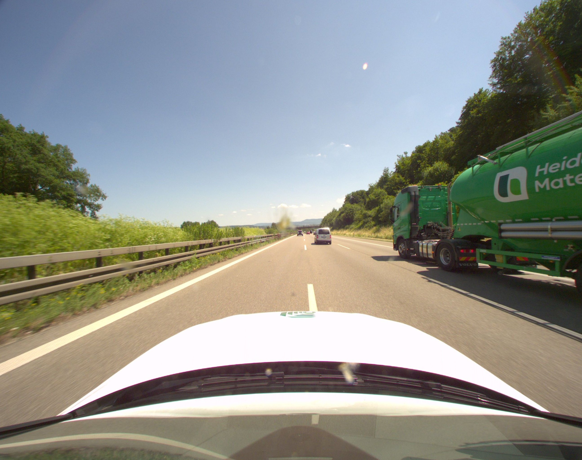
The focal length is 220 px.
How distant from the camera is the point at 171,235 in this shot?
29.3 ft

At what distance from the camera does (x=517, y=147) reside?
5.89 m

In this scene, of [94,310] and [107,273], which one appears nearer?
[94,310]

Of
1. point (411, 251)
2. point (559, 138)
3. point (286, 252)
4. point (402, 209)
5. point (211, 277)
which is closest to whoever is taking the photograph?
point (559, 138)

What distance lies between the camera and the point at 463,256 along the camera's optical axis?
7202mm

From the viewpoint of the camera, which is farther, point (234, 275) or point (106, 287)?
point (234, 275)

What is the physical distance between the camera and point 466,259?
727 cm

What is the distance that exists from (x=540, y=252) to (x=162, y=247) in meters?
10.9

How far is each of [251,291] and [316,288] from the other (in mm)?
1700

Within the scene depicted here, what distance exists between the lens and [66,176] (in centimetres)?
4850

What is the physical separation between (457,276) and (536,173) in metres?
3.48

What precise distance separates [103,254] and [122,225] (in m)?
1.33

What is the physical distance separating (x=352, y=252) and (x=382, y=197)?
140ft

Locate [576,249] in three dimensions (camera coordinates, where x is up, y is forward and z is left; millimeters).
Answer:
(-433, 4648, -6017)

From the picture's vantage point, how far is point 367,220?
55.5 meters

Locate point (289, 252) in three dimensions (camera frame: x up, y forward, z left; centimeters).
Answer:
(-167, 1541, 38)

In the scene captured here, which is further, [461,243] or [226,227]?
[226,227]

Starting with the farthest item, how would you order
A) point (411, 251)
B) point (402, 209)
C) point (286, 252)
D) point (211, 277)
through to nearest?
point (286, 252) → point (402, 209) → point (411, 251) → point (211, 277)

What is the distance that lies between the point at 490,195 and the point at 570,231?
6.60 feet

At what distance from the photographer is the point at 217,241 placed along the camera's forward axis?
12.1 metres

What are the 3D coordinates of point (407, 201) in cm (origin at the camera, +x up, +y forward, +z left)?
(136, 1109, -574)

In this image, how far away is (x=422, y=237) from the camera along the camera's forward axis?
10069 mm

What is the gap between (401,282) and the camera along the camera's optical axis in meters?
6.28
